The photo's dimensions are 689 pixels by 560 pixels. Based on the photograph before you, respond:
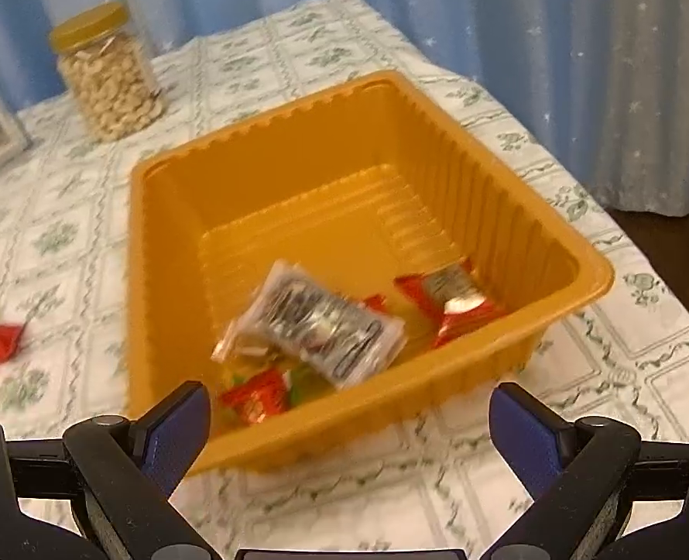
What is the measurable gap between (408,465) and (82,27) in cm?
52.7

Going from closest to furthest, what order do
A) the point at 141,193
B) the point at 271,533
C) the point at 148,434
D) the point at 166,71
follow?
1. the point at 148,434
2. the point at 271,533
3. the point at 141,193
4. the point at 166,71

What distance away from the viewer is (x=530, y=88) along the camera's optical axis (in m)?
0.977

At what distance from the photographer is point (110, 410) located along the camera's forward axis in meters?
0.319

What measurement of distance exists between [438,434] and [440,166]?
0.166m

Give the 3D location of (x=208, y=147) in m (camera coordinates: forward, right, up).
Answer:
(0.398, -0.097, 0.094)

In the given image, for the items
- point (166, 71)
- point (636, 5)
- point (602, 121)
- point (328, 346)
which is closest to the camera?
point (328, 346)

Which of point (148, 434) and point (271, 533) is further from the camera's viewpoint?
point (271, 533)

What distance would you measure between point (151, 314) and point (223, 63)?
0.492 metres

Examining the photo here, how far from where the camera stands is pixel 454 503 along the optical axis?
235 millimetres

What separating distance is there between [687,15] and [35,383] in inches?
49.39

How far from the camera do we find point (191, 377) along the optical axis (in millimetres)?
283

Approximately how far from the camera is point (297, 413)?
8.46 inches

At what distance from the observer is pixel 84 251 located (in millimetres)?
447

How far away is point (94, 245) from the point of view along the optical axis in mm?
450

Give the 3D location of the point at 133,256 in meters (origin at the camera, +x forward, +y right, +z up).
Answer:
(0.318, -0.121, 0.013)

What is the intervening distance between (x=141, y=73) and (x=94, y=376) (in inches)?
14.64

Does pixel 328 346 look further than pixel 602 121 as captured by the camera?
No

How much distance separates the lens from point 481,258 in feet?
1.046

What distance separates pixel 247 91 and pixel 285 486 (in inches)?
17.81

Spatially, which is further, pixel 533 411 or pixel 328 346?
pixel 328 346

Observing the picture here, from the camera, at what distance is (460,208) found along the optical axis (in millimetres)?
333

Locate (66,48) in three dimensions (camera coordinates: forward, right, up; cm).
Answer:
(52.4, -29.3, 24.0)
